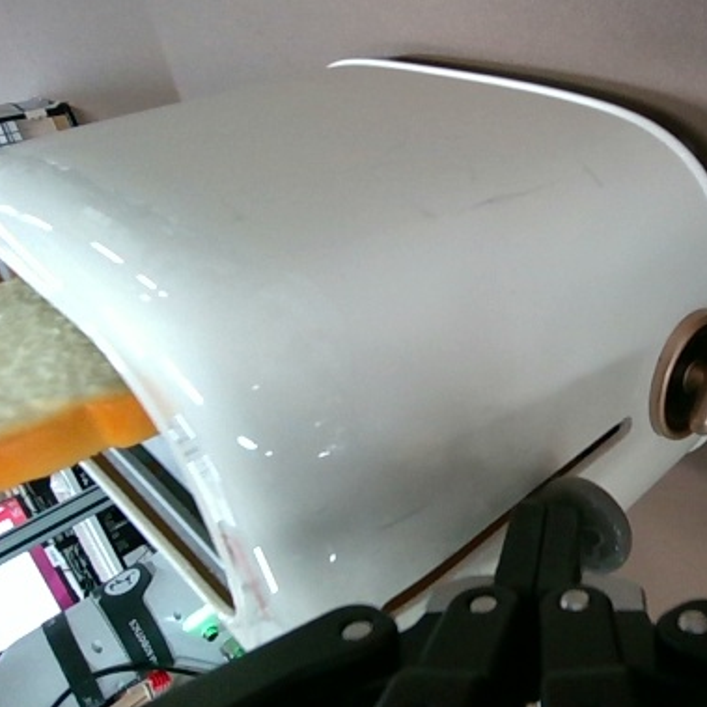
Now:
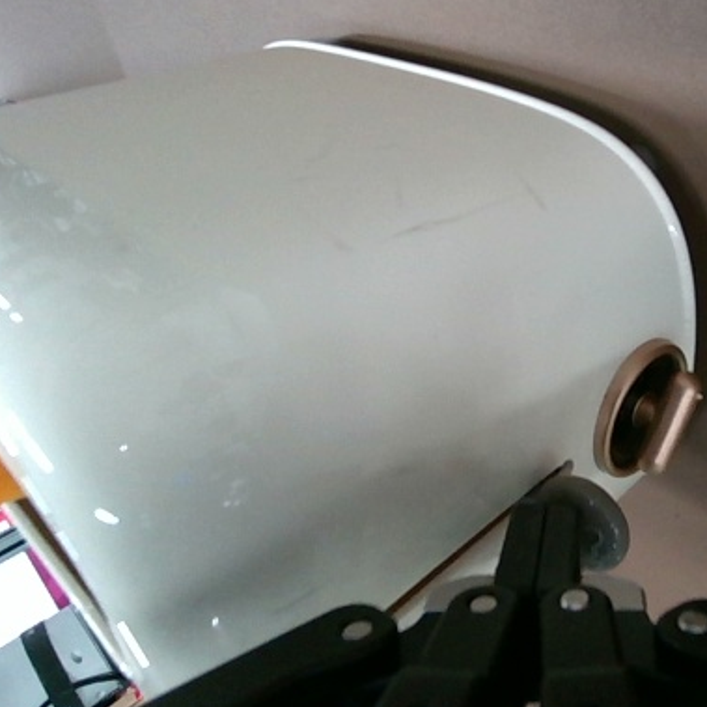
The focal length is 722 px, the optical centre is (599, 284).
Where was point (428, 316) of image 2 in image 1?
[520, 290]
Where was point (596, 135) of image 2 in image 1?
[648, 129]
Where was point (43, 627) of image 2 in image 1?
[64, 618]
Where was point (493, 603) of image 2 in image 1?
on the gripper
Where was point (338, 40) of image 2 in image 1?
[397, 40]
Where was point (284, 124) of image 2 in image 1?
[368, 116]
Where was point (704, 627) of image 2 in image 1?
on the gripper
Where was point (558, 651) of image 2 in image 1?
on the gripper
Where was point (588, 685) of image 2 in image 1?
on the gripper
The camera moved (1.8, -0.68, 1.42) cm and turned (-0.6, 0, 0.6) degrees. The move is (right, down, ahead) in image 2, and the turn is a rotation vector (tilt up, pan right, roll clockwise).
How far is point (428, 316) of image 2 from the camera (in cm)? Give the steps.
Same point in image 1: (520, 290)
Lens distortion: small
Corrected for the turn = (520, 290) rotated by (0.6, 0, -0.6) degrees = (520, 283)
Parallax in x = 520 − 428 = 92 px
Pixels from centre = 520 − 599 = -79 px
Depth = (focal length × move right − pixels from centre × move ahead) / parallax = (722 × 1.8 − (-79) × 1.42) / 92 = (1299.6 − (-112.18)) / 92 = 1411.78 / 92 = 15.3 cm
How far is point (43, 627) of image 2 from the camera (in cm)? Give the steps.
Same point in image 1: (64, 618)
Lens distortion: too large to triangulate
Depth ≈ 76.2 cm
